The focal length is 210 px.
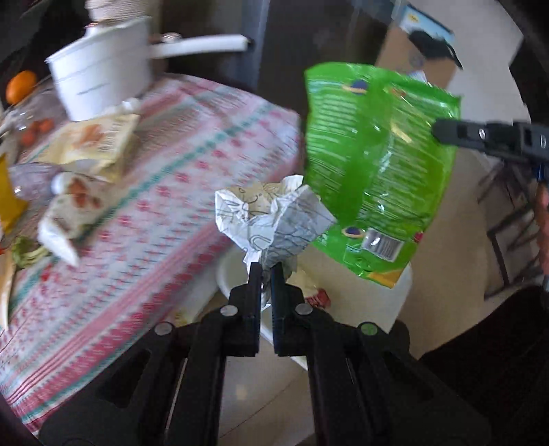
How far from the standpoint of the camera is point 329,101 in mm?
139

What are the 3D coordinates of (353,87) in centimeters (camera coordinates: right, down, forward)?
(6.3, -9.3, 12.3)

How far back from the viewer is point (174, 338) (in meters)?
0.06

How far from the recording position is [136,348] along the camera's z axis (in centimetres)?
5.1

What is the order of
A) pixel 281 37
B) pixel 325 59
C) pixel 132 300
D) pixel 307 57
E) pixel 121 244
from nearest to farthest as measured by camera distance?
pixel 132 300 → pixel 121 244 → pixel 281 37 → pixel 307 57 → pixel 325 59

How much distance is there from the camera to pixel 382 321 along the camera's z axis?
0.23m

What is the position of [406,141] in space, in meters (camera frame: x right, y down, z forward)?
(0.094, -0.051, 0.112)

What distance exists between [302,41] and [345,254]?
21.05 inches

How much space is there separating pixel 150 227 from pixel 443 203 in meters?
1.17

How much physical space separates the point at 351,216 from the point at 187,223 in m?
0.15

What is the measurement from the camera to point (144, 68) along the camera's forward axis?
0.959ft

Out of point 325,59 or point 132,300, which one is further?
point 325,59

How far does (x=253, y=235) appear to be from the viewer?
0.10 metres

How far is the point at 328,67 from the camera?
13.1 centimetres

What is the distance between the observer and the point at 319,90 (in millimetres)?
142

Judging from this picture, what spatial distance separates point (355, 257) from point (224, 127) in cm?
24.7

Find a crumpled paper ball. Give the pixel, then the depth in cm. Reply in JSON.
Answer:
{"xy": [270, 219], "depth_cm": 9.7}

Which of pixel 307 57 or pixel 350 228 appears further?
pixel 307 57
